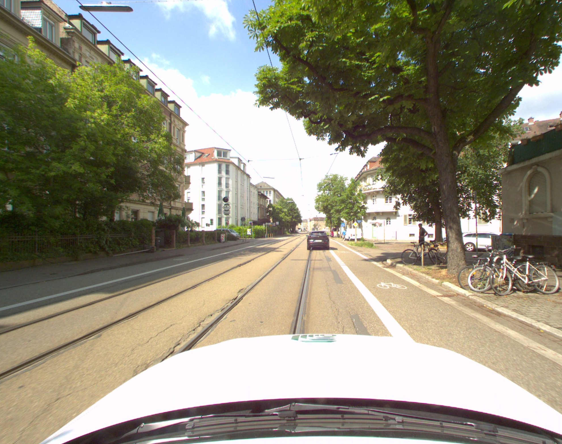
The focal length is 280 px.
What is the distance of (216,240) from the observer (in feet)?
109

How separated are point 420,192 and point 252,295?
21287 millimetres

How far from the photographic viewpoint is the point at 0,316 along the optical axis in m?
5.60

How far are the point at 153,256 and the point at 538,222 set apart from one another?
1917cm

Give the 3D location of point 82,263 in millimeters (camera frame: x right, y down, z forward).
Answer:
(-8880, 1885, 13537)

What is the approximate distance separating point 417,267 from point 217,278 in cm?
746

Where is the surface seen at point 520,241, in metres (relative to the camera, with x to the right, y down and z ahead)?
(10.10, 0.79, 10.60)

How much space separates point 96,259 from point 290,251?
1187cm

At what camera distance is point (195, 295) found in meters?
6.86

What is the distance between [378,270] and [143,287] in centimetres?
813

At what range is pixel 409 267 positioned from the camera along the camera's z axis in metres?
10.3

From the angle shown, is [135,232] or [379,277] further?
[135,232]

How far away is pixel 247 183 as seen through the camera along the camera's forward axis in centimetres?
7172

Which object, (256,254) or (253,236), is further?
(253,236)

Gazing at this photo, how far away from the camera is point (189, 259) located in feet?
51.9

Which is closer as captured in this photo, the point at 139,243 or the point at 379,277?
the point at 379,277

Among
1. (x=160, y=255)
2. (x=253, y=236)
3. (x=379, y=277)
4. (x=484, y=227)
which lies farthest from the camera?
(x=253, y=236)

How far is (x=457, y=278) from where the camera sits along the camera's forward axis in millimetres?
6683

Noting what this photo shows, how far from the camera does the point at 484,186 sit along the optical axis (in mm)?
21299

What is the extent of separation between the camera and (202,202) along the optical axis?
58926 millimetres

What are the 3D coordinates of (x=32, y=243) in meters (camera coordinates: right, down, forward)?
(-10.09, 0.89, 12.53)

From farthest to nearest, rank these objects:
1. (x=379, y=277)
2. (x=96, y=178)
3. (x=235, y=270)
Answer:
(x=96, y=178) → (x=235, y=270) → (x=379, y=277)

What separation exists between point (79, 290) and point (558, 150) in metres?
15.7
